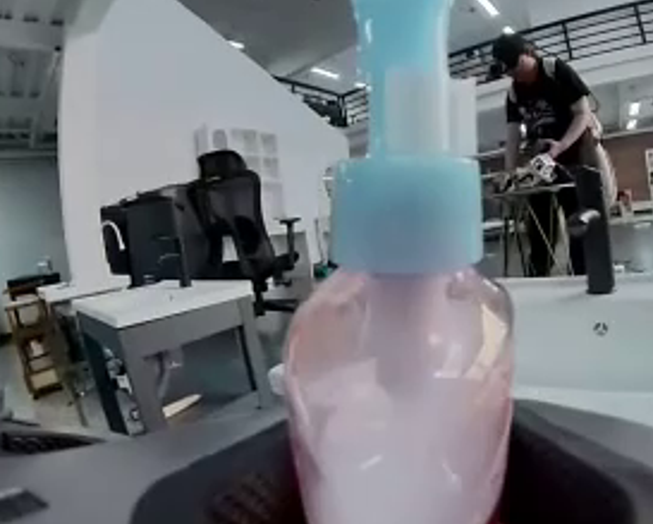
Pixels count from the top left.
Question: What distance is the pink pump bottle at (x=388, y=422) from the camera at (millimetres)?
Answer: 63

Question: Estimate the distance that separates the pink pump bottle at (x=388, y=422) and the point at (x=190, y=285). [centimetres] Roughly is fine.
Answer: 135

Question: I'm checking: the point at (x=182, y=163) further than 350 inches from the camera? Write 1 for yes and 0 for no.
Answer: 0

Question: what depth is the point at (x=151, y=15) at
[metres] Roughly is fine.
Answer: 3.37

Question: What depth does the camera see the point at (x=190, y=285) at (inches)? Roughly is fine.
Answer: 52

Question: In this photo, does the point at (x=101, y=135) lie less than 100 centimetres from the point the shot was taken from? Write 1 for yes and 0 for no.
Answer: 0

